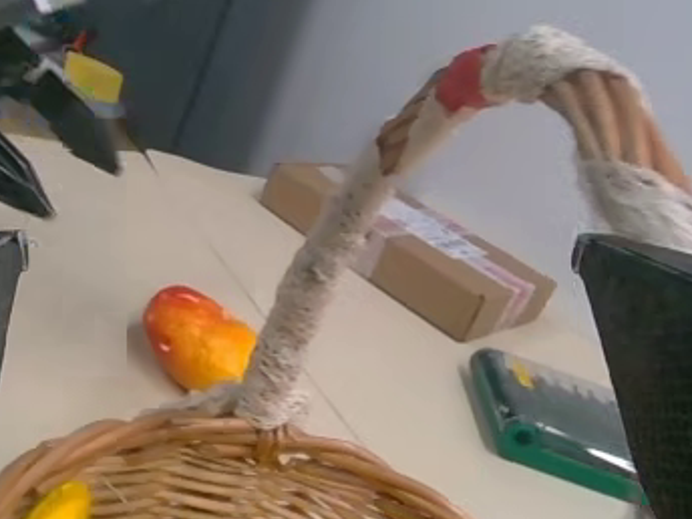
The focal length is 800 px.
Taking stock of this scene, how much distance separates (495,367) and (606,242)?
53.7cm

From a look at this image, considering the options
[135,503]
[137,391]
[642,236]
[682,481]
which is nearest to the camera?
[682,481]

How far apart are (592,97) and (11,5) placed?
0.275m

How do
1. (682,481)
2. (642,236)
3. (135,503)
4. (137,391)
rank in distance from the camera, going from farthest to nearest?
(137,391), (135,503), (642,236), (682,481)

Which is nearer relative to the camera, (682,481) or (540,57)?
(682,481)

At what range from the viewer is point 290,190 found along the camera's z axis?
0.793m

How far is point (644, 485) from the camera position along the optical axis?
91 mm

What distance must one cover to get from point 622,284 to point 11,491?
0.175 m

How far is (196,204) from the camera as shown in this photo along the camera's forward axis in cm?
74.3

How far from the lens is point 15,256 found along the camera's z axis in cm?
9.5

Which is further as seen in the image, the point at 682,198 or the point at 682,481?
the point at 682,198

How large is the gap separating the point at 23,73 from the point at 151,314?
0.159m

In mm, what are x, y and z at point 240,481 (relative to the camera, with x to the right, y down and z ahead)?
(-39, 81, 290)

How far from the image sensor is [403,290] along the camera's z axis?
74.4 cm

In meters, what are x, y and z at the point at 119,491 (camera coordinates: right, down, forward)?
(-0.074, 0.076, 0.256)

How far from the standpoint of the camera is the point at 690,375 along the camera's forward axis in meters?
0.083

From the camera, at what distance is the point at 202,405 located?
0.896ft

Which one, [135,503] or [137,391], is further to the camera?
[137,391]

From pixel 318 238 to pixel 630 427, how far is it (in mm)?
160

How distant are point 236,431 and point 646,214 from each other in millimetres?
175

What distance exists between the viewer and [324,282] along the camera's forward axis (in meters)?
0.254

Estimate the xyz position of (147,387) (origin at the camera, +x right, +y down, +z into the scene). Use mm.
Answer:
(-113, 73, 447)

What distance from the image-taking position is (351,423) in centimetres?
52.9
